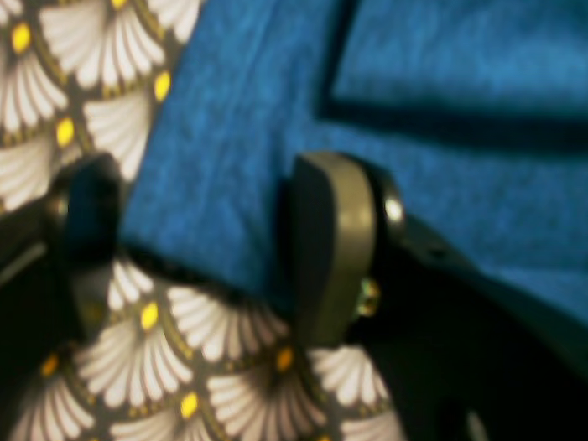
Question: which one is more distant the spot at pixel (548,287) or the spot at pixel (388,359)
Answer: spot at pixel (548,287)

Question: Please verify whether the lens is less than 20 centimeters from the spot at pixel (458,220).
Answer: yes

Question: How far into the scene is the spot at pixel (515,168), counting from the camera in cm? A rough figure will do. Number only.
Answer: 14

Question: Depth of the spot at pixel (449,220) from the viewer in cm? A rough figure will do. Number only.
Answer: 13

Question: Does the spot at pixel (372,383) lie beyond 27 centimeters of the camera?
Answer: no

